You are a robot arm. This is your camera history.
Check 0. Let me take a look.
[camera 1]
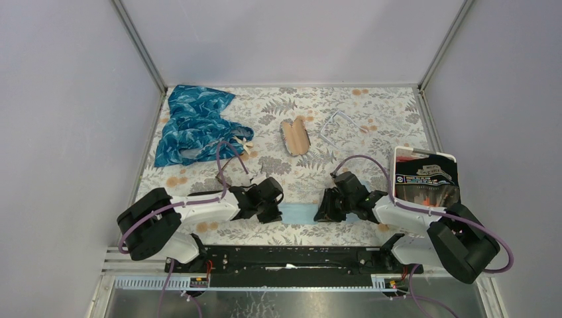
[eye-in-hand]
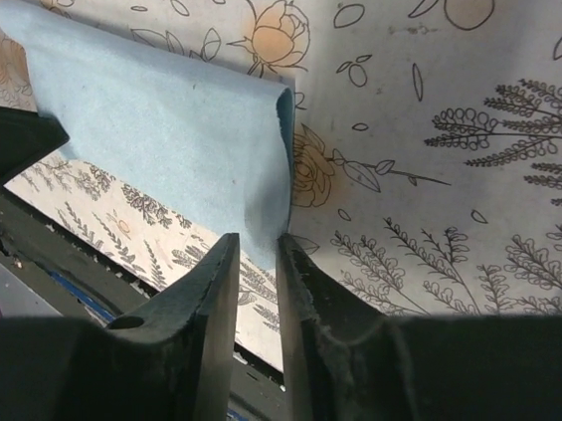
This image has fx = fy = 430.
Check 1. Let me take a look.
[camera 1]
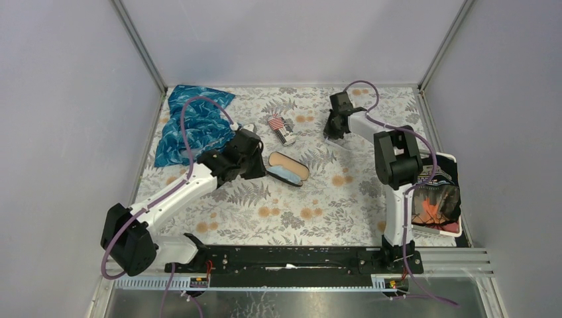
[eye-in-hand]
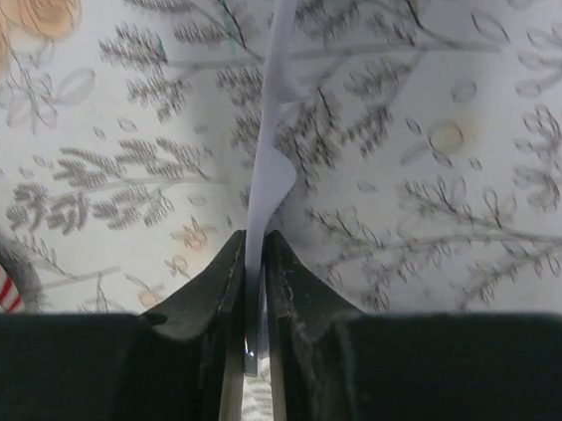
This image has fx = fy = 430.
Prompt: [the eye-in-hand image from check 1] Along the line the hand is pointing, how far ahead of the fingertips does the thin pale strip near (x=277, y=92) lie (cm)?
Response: ~2.6 centimetres

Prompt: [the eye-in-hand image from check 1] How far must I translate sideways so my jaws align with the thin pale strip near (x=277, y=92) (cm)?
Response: Right: 0.6 centimetres

